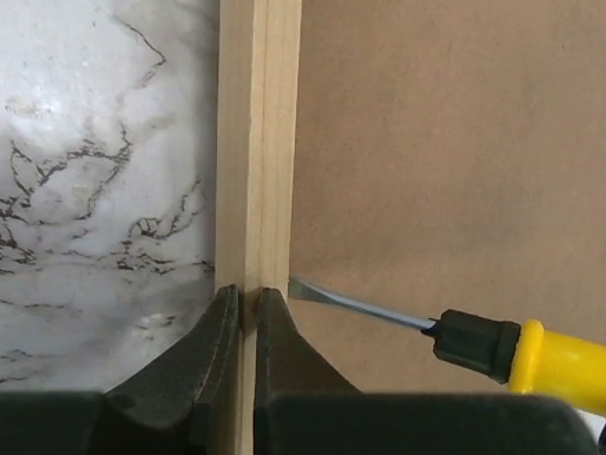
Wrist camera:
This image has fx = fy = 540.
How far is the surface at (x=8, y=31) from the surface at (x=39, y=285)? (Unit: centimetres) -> About 6.2 centimetres.
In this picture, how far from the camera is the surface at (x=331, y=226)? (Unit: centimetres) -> About 17.5 centimetres.
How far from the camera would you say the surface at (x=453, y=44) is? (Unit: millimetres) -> About 196 millimetres.
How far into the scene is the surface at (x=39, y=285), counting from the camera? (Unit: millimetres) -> About 134 millimetres.
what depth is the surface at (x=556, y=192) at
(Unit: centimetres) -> About 26.9 centimetres.
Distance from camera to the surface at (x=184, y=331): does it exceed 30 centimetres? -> No.
